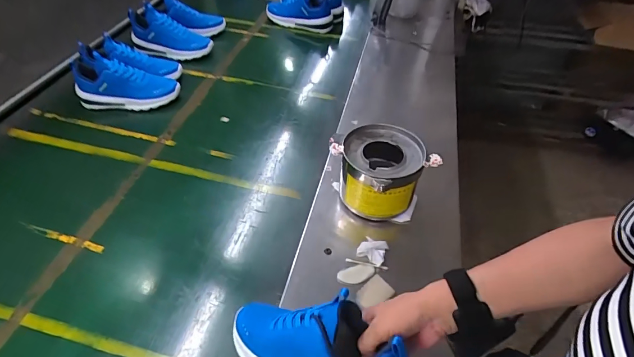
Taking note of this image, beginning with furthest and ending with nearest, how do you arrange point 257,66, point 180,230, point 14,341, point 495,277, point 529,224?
point 529,224 → point 257,66 → point 180,230 → point 14,341 → point 495,277

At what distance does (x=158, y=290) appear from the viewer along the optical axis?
58.3 centimetres

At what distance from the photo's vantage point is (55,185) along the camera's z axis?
0.725 meters

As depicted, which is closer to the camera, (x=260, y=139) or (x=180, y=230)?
(x=180, y=230)

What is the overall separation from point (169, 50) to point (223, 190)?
1.851ft

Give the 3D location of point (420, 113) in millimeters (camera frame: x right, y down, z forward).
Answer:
(363, -227, 1286)

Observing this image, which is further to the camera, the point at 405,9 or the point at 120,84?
the point at 405,9

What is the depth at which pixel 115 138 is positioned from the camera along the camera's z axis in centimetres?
83.6

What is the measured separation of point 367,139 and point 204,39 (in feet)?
2.195

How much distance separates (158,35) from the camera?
40.80 inches

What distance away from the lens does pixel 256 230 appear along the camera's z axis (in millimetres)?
672

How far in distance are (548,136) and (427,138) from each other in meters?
0.910

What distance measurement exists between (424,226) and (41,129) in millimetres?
868

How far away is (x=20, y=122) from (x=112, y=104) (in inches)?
7.75

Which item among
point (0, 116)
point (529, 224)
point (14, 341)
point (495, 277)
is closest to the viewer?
point (495, 277)

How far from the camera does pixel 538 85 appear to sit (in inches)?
74.04

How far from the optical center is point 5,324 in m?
0.541

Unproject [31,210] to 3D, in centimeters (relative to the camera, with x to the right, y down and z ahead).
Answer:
(-52.5, 5.9, 68.0)

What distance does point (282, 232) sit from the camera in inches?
26.63

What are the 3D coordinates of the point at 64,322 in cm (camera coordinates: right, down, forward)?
(-37.3, 21.2, 54.5)

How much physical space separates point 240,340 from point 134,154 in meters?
0.519

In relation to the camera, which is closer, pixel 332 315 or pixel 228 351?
pixel 332 315

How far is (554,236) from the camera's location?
0.364 metres
